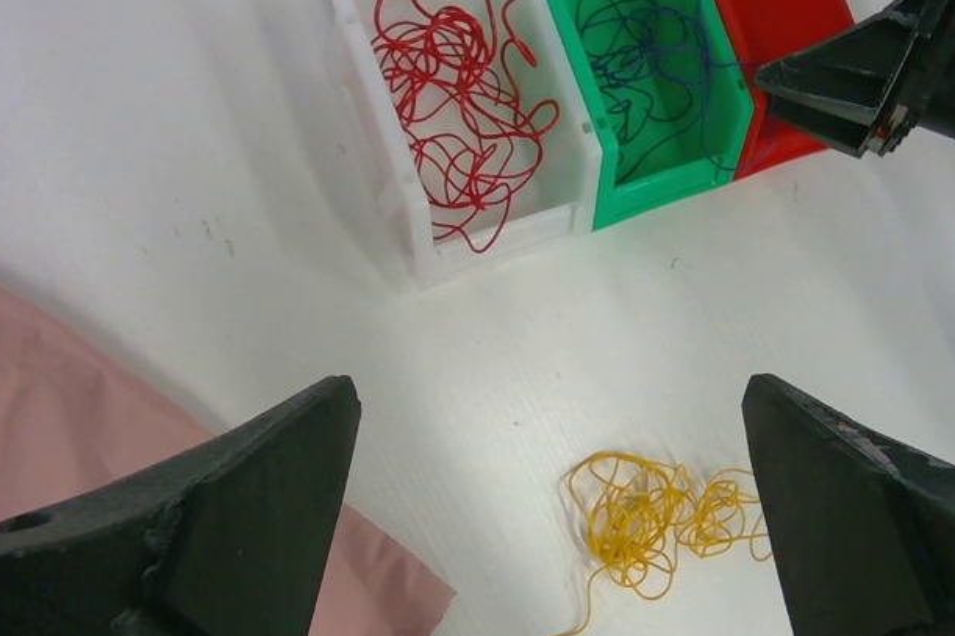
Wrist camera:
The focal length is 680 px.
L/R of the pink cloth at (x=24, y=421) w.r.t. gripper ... Left
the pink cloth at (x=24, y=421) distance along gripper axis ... 8.2 cm
